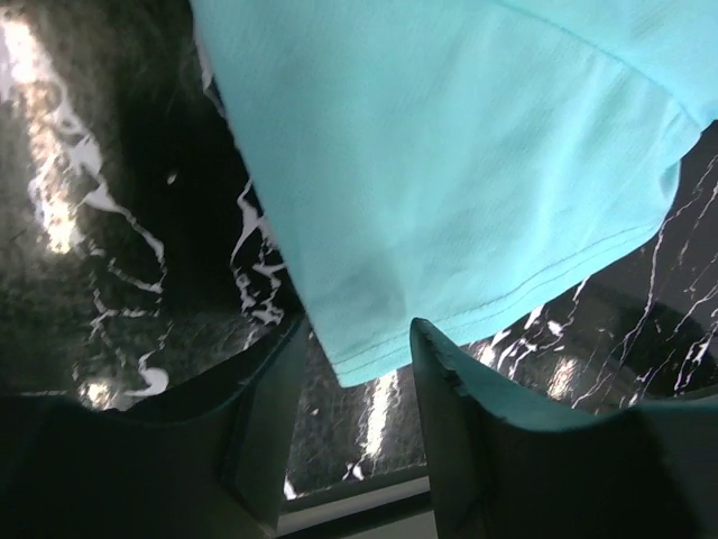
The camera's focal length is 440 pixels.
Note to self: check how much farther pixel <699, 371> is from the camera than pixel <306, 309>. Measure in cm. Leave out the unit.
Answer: 14.8
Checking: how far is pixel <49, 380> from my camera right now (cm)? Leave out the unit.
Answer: 12.8
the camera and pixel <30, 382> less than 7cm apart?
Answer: nope
